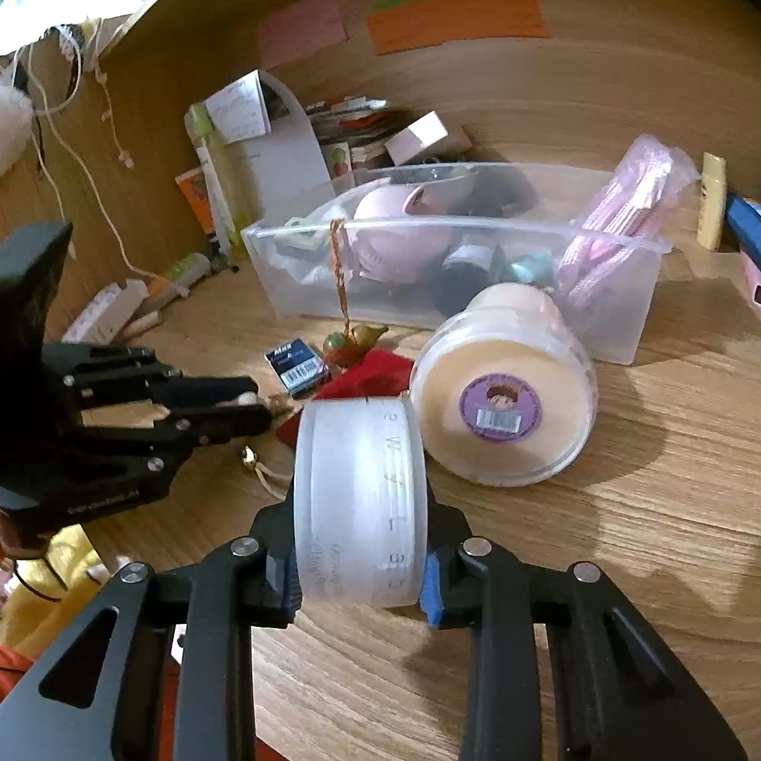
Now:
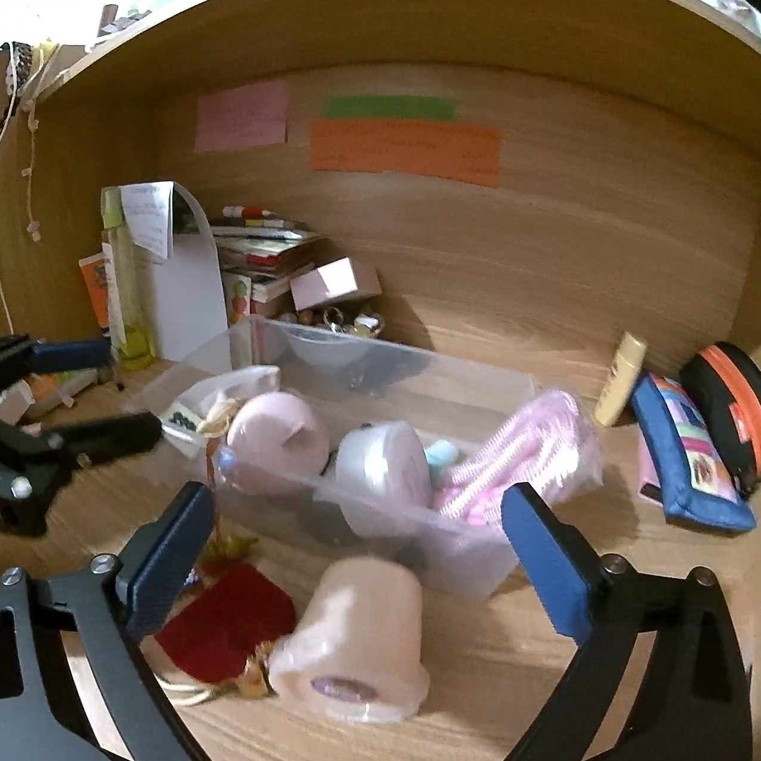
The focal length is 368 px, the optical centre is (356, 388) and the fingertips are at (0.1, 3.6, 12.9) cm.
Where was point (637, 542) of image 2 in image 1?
out of view
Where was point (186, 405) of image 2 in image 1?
[303, 219]
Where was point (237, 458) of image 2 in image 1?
[361, 227]
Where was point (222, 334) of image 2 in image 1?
[327, 182]
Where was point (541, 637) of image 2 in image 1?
[698, 408]
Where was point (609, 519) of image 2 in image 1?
[733, 317]
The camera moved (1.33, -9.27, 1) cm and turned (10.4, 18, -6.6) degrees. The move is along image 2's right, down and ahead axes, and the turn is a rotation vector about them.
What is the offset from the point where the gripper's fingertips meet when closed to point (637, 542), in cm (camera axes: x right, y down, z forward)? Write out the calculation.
Match in image 1: out of view, so can't triangulate
Depth ≈ 20.6 cm
Right of the camera ≈ 22.0 cm
Down from the camera ≈ 12.1 cm
Offset = (right, down, depth) - fingertips = (22.0, 12.1, 20.6) - (0.1, 3.6, 12.9) = (21.9, 8.5, 7.7) cm
Would closing now pinch that exact spot? no
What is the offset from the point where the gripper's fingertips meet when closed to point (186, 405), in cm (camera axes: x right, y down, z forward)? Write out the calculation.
Match in image 1: (303, 219)
Lens distortion: too large to triangulate
Depth ≈ 23.2 cm
Right of the camera ≈ -11.6 cm
Down from the camera ≈ 1.2 cm
Offset = (right, down, depth) - fingertips = (-11.6, 1.2, 23.2) - (0.1, 3.6, 12.9) = (-11.7, -2.4, 10.3) cm
Would closing now pinch that exact spot? no
